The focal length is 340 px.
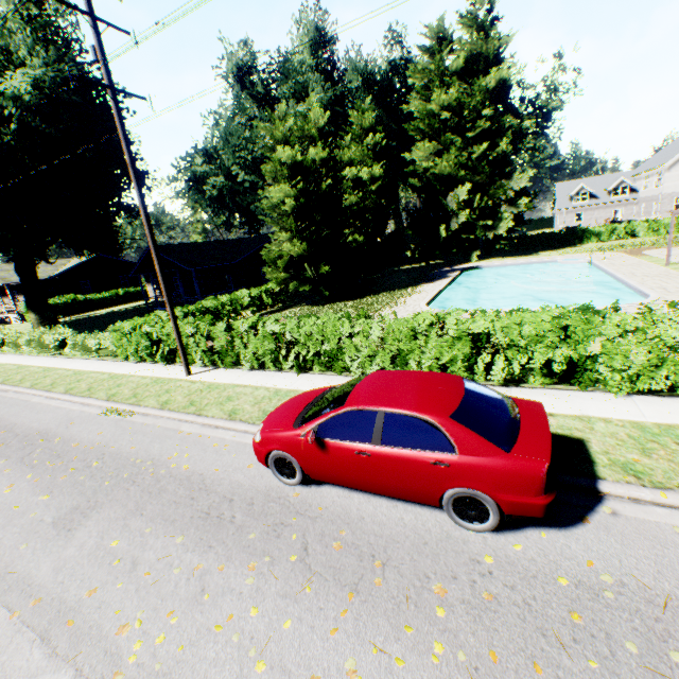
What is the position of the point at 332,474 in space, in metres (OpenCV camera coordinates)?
(-0.11, 2.14, 5.38)

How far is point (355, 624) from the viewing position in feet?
12.0

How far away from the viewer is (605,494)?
4.87 meters

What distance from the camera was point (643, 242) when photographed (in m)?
33.4

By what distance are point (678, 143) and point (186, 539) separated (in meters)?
69.7

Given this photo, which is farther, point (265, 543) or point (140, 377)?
point (140, 377)

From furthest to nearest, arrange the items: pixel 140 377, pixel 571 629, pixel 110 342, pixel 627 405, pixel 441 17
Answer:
pixel 441 17 > pixel 110 342 > pixel 140 377 > pixel 627 405 > pixel 571 629

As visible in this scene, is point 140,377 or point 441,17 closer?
point 140,377

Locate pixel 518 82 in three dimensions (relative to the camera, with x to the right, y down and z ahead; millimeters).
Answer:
(17064, -24558, 32406)

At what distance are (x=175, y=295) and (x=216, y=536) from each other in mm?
40464

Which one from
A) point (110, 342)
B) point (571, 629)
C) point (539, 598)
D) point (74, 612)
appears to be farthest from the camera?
point (110, 342)

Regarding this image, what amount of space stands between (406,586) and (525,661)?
4.10 feet

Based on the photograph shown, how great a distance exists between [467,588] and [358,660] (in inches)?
55.6

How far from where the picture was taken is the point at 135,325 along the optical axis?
14.9 m

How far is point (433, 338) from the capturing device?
860 centimetres

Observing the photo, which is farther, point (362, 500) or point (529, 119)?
point (529, 119)

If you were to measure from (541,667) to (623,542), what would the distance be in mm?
2000

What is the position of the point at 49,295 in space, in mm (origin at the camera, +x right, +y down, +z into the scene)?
(-36912, -5601, 43188)

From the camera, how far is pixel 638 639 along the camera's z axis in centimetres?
320

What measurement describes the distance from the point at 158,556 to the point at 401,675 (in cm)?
358

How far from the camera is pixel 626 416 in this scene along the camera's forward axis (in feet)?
21.0

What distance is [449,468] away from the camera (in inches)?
173

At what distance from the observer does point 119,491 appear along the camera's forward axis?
252 inches
